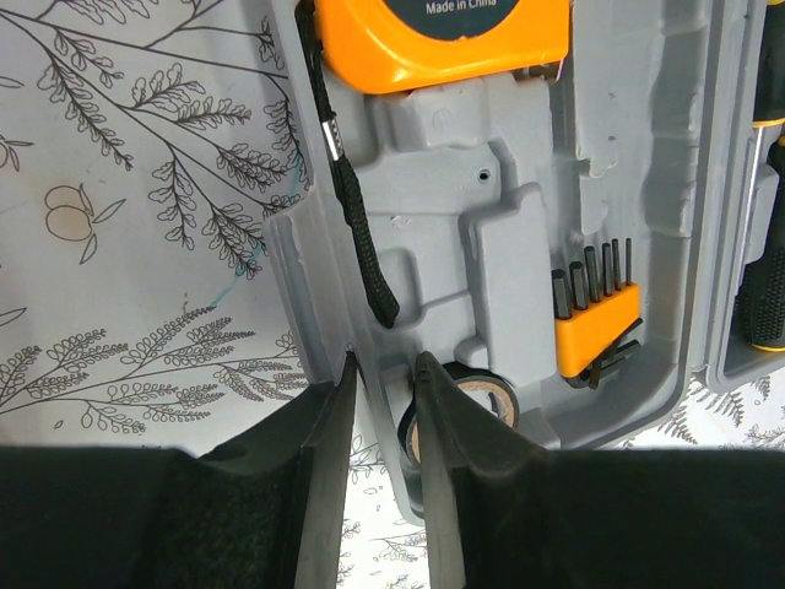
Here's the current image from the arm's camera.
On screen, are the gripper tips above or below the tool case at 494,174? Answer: below
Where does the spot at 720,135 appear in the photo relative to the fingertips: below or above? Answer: above
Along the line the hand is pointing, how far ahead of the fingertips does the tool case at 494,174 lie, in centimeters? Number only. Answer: 3.1
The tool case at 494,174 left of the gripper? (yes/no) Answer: no
